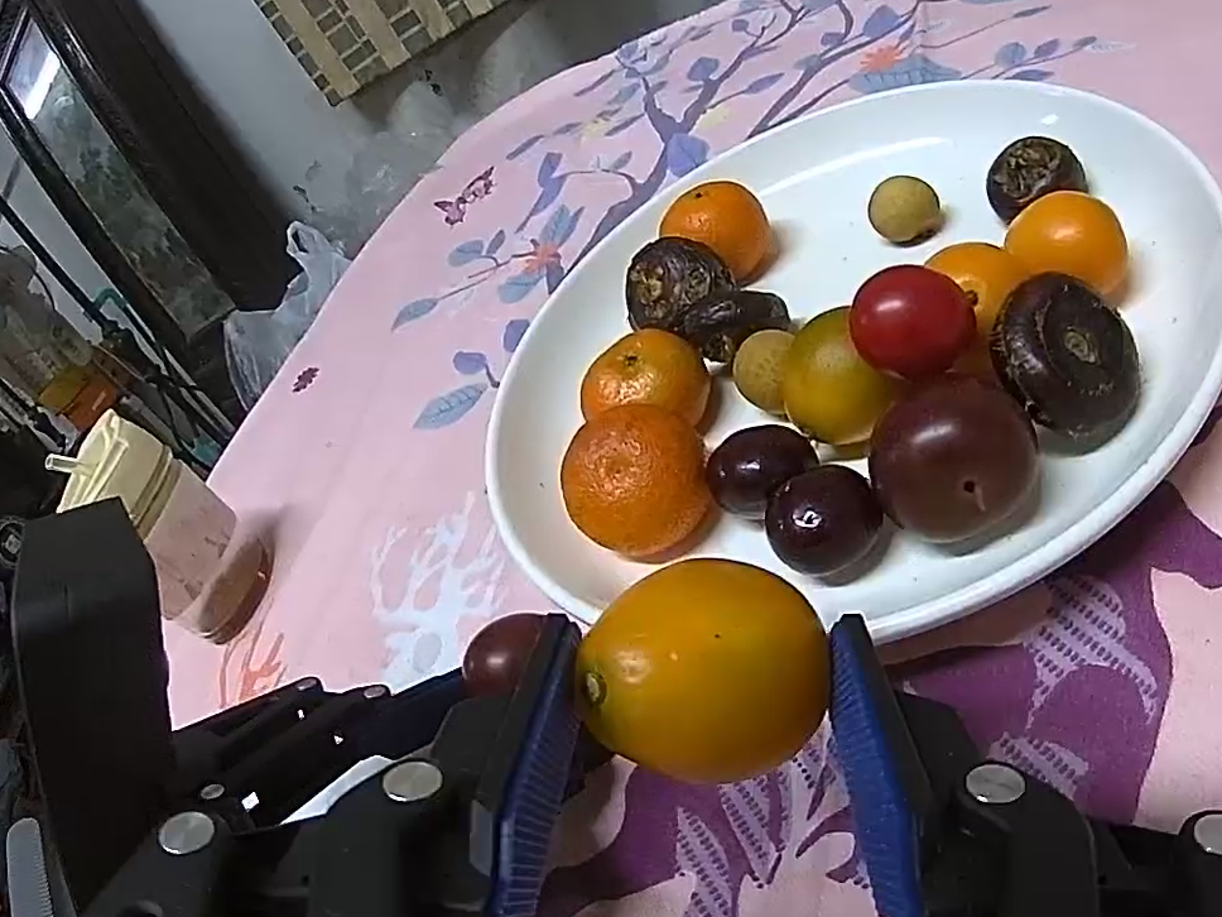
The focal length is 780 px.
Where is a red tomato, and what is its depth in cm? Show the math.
Pixel: (908, 317)
Edges: (868, 279), (952, 363)
Span in the image = sqrt((952 - 868)^2 + (363 - 279)^2) = 119 px
True span: about 2.9 cm
Distance from the camera = focal length * true span / span in the image = 780 * 2.9 / 119 = 19.0 cm
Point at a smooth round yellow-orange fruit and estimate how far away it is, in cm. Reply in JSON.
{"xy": [705, 665], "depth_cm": 10.8}
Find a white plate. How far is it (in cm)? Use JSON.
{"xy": [817, 169], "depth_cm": 32.5}
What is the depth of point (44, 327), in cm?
173.7
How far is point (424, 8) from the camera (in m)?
1.04
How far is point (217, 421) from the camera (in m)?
1.88
